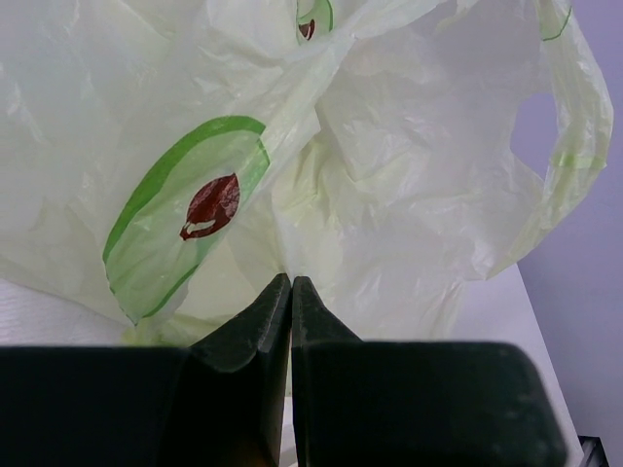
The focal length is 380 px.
* **the point at column 287, row 294 depth value:** 12.1 cm
* **spatial distance the point at column 560, row 49 to the point at column 235, row 209:** 23.5 cm
* **distance from camera to the point at column 447, row 106:** 30.9 cm
